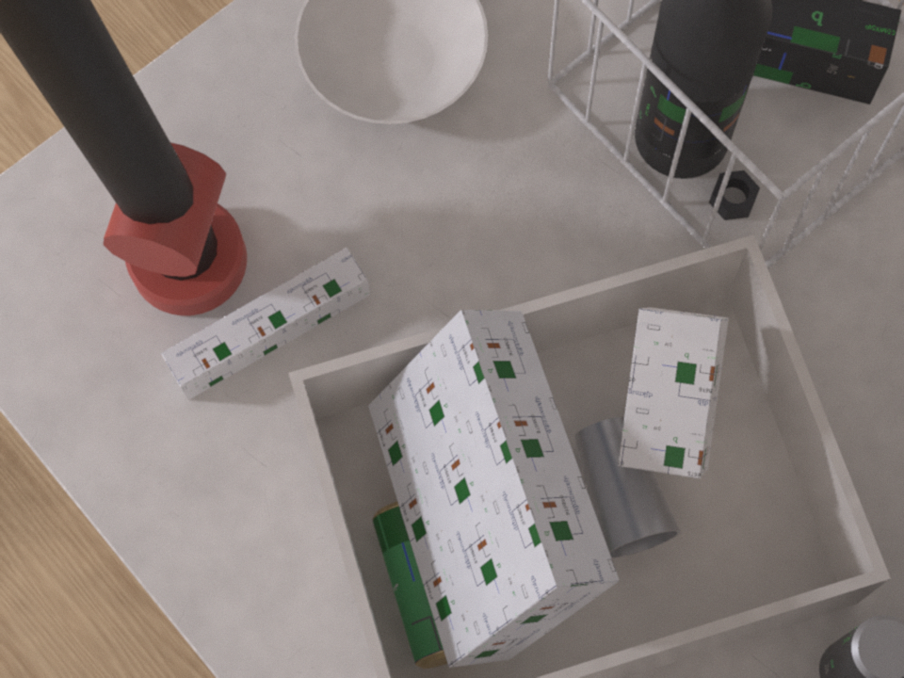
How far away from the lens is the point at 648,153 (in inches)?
59.38

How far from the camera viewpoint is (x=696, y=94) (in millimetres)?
1365

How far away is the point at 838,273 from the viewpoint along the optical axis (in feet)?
4.893

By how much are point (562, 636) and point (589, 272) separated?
0.327 metres

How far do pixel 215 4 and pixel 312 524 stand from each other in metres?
1.336

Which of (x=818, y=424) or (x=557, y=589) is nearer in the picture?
(x=557, y=589)

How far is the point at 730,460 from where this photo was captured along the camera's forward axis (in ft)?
4.709

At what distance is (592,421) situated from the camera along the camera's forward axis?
4.750 feet

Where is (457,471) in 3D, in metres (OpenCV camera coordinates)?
(0.004, 0.103, 1.299)

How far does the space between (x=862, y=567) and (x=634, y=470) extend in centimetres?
19.7

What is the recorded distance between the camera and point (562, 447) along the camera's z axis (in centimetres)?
127.4

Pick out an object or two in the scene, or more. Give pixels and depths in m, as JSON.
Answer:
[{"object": "cup", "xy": [622, 493], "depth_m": 1.362}, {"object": "box", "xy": [672, 392], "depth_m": 1.293}]

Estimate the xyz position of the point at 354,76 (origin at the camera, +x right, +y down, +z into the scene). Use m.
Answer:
(-0.091, -0.245, 1.555)

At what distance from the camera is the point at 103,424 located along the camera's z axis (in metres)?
1.456

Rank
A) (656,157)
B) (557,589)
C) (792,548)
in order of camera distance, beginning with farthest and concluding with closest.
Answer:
(656,157) > (792,548) > (557,589)

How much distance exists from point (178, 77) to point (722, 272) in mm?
543

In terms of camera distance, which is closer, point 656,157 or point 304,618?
point 304,618

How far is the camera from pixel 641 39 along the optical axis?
1.569 meters
